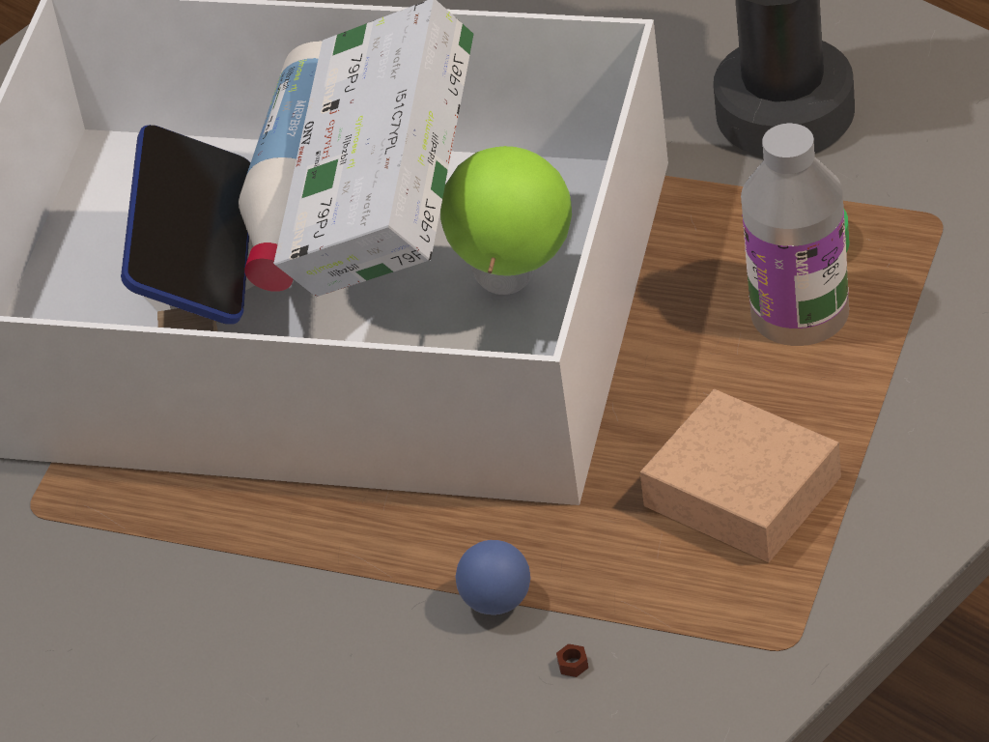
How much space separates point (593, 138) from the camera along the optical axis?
89.45 inches

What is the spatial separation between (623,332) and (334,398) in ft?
0.69

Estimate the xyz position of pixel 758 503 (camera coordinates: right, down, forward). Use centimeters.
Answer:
(15.1, 7.6, 202.1)

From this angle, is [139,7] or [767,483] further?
[139,7]

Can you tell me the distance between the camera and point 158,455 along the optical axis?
6.974ft

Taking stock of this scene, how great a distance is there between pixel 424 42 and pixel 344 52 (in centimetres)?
6.9

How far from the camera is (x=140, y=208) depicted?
2.15 meters

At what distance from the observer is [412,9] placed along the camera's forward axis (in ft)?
7.02

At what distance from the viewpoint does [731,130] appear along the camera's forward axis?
7.456ft

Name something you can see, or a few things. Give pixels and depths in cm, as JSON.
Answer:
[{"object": "ball", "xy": [493, 577], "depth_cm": 199.5}]

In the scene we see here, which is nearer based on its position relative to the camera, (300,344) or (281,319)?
(300,344)

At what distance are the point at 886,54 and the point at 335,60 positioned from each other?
394 mm

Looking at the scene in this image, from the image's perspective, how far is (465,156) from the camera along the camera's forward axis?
2302 millimetres

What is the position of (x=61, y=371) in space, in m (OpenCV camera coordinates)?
(-0.256, 0.000, 2.089)

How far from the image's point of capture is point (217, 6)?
2.26 meters

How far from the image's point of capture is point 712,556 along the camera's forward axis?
80.25 inches

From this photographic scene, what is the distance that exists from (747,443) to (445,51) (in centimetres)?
30.2

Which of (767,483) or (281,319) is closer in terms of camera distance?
(767,483)
